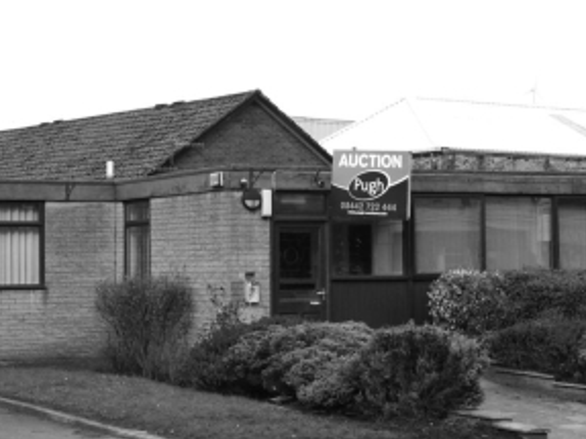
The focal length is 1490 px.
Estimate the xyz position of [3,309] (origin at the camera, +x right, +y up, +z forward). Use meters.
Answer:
(-5.01, -1.55, 26.08)

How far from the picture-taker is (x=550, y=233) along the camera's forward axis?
26.5 meters

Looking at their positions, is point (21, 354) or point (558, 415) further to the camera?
point (21, 354)

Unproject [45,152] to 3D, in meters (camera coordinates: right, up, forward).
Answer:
(-6.04, 1.65, 36.77)

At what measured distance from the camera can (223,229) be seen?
23.8 meters

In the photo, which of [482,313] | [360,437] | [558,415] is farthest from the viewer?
[482,313]

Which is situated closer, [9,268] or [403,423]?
[403,423]

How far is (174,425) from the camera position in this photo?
17.9 m

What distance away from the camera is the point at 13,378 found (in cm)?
2303

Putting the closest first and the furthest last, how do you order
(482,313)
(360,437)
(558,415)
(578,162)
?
1. (360,437)
2. (558,415)
3. (482,313)
4. (578,162)

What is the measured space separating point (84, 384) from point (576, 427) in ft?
23.6

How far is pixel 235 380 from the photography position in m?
20.9

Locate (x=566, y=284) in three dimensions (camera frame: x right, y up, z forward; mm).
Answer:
(4537, -1086, 24477)

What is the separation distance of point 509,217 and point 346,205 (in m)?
3.64

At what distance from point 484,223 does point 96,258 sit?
6961mm

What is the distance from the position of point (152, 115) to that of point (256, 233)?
1354 centimetres

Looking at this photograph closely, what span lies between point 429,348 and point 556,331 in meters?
5.40

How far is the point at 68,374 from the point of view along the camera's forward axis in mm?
23507

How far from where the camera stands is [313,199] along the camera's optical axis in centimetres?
2439

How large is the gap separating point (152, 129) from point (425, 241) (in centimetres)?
1151

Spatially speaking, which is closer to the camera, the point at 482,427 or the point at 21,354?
the point at 482,427

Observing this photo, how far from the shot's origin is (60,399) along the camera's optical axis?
67.6 feet

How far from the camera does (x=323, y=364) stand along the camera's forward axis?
1958 centimetres
